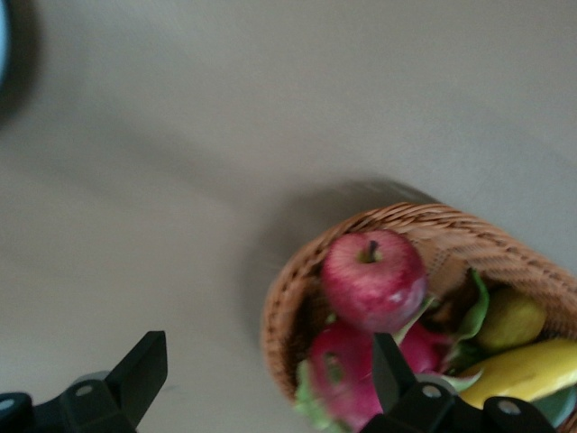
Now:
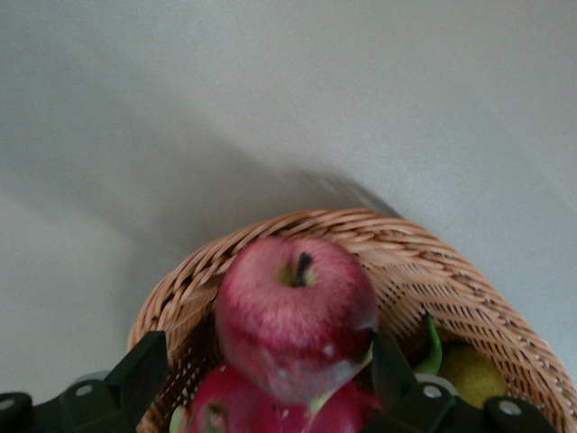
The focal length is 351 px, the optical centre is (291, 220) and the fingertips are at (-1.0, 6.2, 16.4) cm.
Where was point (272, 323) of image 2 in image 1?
[359, 285]
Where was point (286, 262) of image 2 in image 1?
[361, 249]
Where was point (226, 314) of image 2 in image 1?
[328, 286]
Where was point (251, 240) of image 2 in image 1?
[332, 238]
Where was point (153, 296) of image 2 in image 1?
[273, 288]
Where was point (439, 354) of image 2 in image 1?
[486, 297]
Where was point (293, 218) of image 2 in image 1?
[356, 219]
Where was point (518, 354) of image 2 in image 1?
[549, 283]
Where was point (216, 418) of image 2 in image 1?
[333, 358]
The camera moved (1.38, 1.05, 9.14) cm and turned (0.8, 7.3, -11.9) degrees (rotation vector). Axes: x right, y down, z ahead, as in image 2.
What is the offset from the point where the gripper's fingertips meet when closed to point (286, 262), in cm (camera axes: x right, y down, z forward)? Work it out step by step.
Same point in image 1: (361, 249)
Lens distortion: small
Corrected for the turn = (361, 249) rotated by (-0.8, -7.3, 11.9) degrees = (308, 262)
Parallax in x = 308 − 286 = 22 px
Pixels from centre = 308 − 291 = 17 px
Depth = (focal length × move right − pixels from centre × move ahead) / parallax = (351 × 1.38 − 17 × 9.14) / 22 = (484.38 − 155.38) / 22 = 329 / 22 = 15.0 cm
Right of the camera = (x − centre x) × depth / focal length = (286 − 291) × 15.0 / 351 = -0.2 cm
Down from the camera = (y − centre y) × depth / focal length = (262 − 220) × 15.0 / 351 = 1.8 cm
From the fingertips = (right, down, depth) − fingertips = (-0.2, 1.8, 15.0) − (-1.0, 6.2, 16.4) = (0.8, -4.4, -1.4) cm
Is that point where the fingertips would close? no
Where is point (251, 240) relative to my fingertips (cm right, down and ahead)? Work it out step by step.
Same point in image 1: (332, 238)
Lens distortion: small
Corrected for the turn = (332, 238) rotated by (-0.8, -7.3, 11.9) degrees = (282, 246)
Parallax in x = 282 − 251 = 31 px
Pixels from centre = 282 − 291 = -9 px
Depth = (focal length × move right − pixels from centre × move ahead) / parallax = (351 × 1.38 − (-9) × 9.14) / 31 = (484.38 − (-82.26)) / 31 = 566.64 / 31 = 18.3 cm
Right of the camera = (x − centre x) × depth / focal length = (251 − 291) × 18.3 / 351 = -2.1 cm
Down from the camera = (y − centre y) × depth / focal length = (240 − 220) × 18.3 / 351 = 1.0 cm
From the fingertips = (right, down, depth) − fingertips = (-2.1, 1.0, 18.3) − (-1.0, 6.2, 16.4) = (-1.1, -5.2, 1.9) cm
Is that point where the fingertips would close? no
